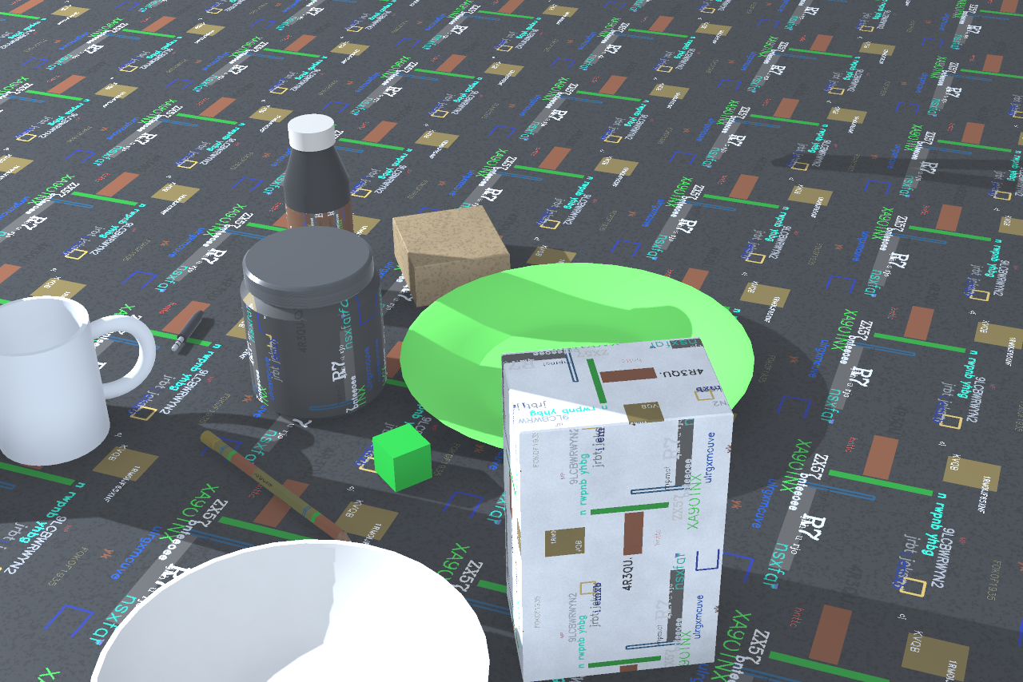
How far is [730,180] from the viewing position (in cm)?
120.1

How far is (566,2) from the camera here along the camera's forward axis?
1.54 metres

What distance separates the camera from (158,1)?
5.131 ft

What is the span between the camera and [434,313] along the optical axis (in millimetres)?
998

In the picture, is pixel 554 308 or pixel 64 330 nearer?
pixel 64 330

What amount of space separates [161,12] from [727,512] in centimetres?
93.7

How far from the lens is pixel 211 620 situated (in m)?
0.76

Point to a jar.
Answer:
[313,323]

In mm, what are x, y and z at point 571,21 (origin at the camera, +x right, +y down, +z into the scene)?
(59, -316, 1496)

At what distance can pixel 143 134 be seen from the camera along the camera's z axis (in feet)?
4.24

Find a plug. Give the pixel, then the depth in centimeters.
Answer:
(188, 329), 101.6 centimeters

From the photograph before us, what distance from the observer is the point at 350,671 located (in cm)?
75.1

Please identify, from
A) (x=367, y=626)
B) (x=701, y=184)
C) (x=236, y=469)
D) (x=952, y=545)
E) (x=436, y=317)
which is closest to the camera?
(x=367, y=626)

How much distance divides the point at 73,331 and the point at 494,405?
0.26 m

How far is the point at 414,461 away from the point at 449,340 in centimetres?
13.4

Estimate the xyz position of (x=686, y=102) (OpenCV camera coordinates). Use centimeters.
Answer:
(15.4, -21.0, 132.9)

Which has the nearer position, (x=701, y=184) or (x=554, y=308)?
(x=554, y=308)

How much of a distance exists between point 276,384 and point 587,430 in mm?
310

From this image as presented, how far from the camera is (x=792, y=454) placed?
0.90 m
